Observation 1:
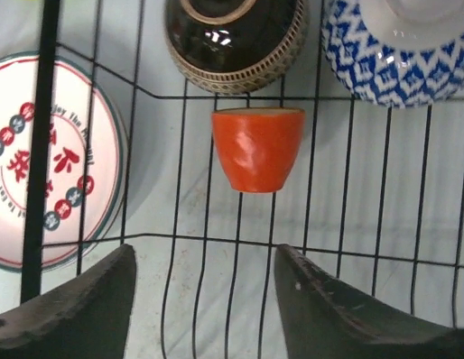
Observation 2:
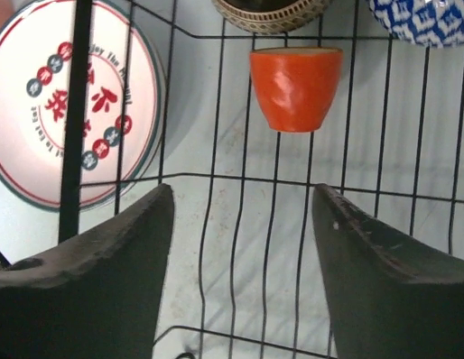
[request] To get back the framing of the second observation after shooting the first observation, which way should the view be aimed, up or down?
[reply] Down.
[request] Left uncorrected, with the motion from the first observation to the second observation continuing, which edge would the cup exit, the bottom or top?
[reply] Top.
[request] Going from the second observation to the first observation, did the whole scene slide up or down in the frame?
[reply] Down.
